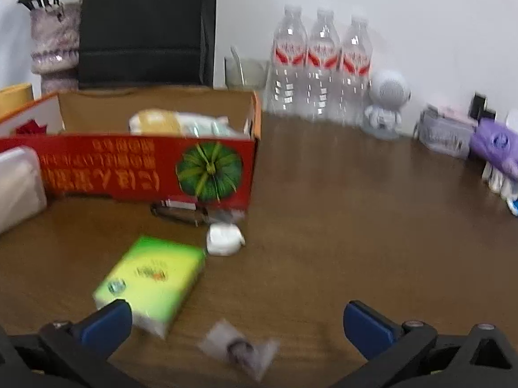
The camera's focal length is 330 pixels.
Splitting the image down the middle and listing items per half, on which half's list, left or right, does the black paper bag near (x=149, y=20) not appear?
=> Right
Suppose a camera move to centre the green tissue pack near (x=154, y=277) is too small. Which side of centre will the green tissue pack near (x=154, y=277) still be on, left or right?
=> Left
